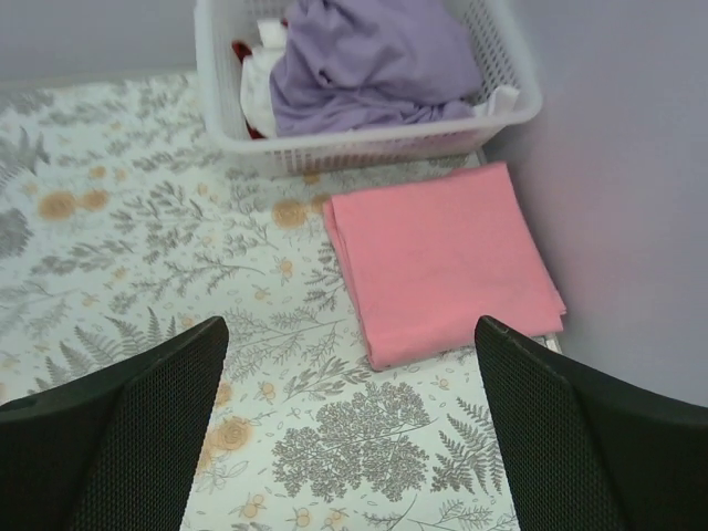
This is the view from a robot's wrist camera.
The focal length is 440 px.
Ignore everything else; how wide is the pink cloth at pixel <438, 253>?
About 0.212 meters.

